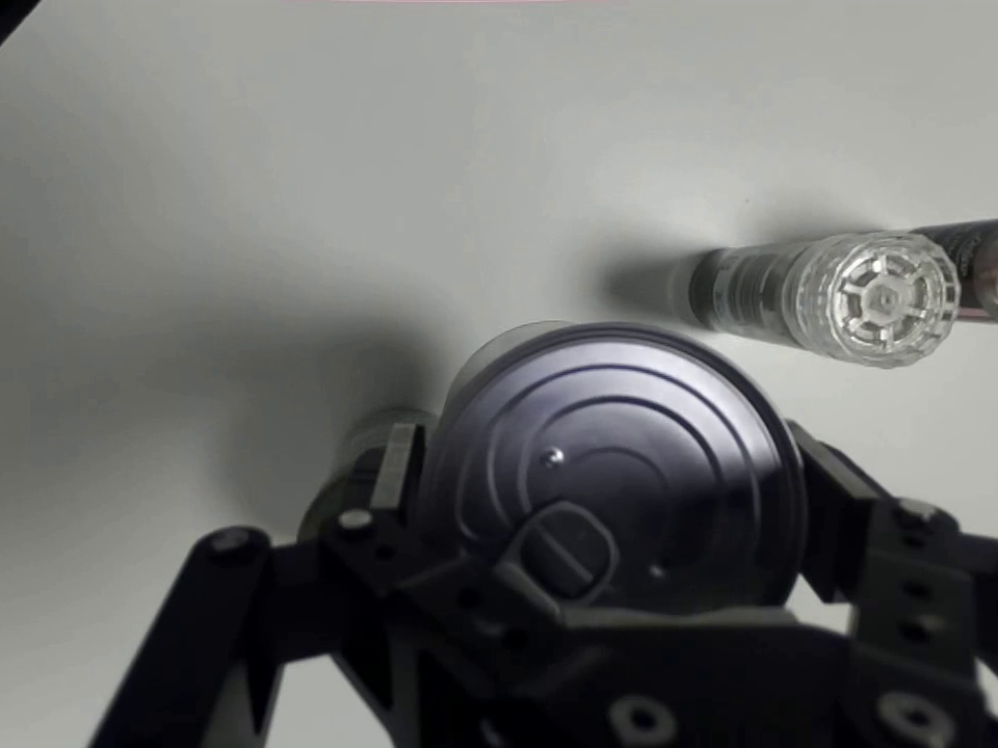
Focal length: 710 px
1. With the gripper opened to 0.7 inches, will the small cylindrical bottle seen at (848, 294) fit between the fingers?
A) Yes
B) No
B
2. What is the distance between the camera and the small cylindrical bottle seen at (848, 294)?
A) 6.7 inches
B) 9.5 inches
B
